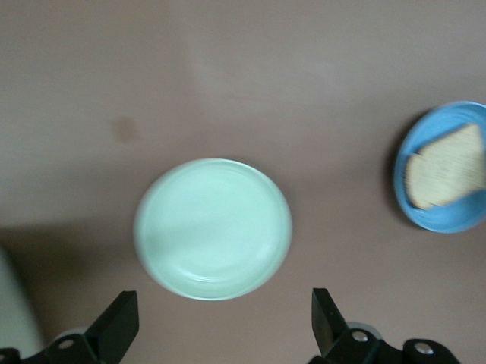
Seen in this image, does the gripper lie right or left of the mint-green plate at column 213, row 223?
Right.

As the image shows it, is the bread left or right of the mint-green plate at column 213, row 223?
Right.

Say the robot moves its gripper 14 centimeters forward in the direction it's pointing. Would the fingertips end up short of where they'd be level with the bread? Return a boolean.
True

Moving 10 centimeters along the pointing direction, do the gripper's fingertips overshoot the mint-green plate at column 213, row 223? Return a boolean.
False

